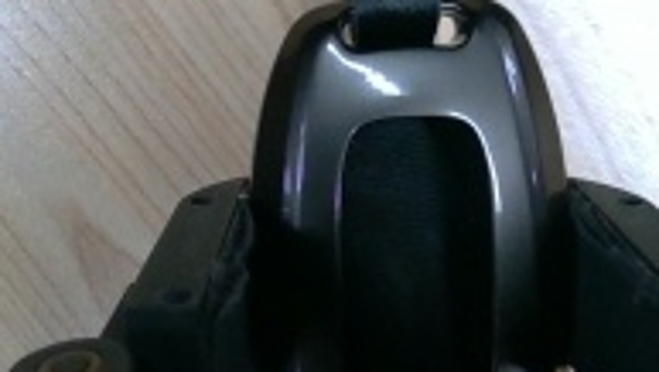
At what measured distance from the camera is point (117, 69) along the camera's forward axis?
0.458 ft

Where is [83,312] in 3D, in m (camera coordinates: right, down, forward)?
(-0.049, 0.025, 0.150)

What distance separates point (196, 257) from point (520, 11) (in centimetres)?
8.1

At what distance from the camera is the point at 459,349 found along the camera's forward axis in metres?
0.089

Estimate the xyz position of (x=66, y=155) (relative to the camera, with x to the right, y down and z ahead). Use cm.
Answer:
(-5.0, -0.6, 14.4)

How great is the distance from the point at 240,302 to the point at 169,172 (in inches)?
2.58

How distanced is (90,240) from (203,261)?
7.4cm

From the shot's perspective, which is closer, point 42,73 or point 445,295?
point 445,295

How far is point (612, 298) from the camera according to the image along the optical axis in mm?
80

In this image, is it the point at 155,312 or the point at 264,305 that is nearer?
the point at 155,312

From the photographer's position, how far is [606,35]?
0.132 metres

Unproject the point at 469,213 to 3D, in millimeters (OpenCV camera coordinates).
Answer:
(16, 3, 87)

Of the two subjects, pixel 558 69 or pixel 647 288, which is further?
pixel 558 69

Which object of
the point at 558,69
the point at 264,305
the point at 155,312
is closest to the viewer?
the point at 155,312

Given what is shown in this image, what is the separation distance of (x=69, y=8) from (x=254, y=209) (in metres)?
0.069

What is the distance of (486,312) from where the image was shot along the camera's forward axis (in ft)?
0.286

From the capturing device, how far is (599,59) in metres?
0.133

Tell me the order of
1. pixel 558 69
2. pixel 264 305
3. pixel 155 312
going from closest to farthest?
pixel 155 312 < pixel 264 305 < pixel 558 69

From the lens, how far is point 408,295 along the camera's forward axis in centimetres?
8.9

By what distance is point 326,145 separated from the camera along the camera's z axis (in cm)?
8.6

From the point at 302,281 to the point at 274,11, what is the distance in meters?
0.064

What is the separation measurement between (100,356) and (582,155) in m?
0.098

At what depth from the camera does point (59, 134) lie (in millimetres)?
143
